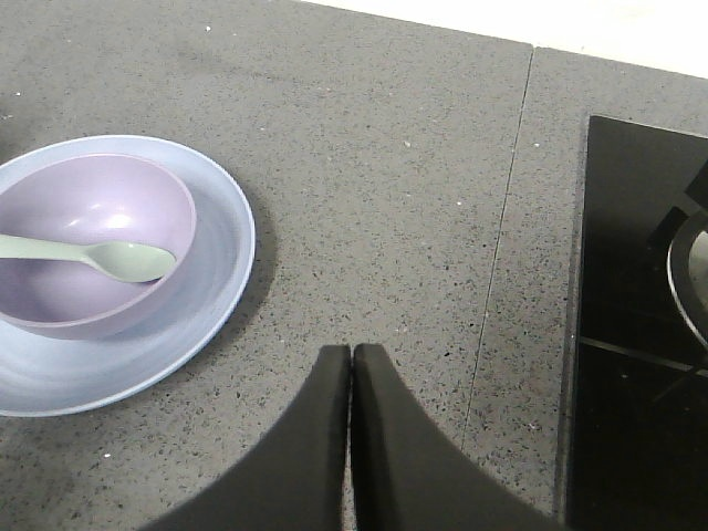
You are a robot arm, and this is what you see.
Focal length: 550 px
Question: Depth estimate for the spot at x=395, y=167, please.
Options: 0.653 metres | 0.317 metres | 0.455 metres
Answer: 0.455 metres

Question: Which is farther from the spot the photo was taken from, the spot at x=70, y=450 or the spot at x=324, y=250?
Options: the spot at x=324, y=250 | the spot at x=70, y=450
Answer: the spot at x=324, y=250

Question: How far is the spot at x=572, y=71 from me, looking through this camera?
Options: 0.325 metres | 0.544 metres | 0.909 metres | 1.522 metres
Answer: 0.544 metres

Question: between the spot at x=342, y=142 and the spot at x=568, y=245 which is further from camera
Options: the spot at x=342, y=142 | the spot at x=568, y=245
Answer: the spot at x=342, y=142

Question: Based on this photo, what's the distance between the spot at x=395, y=167 and the spot at x=70, y=450?
Options: 0.451 metres | 0.301 metres
Answer: 0.301 metres

Question: Depth reading at the spot at x=20, y=70?
Options: 0.167 metres | 0.092 metres | 0.300 metres | 0.541 metres
Answer: 0.541 metres

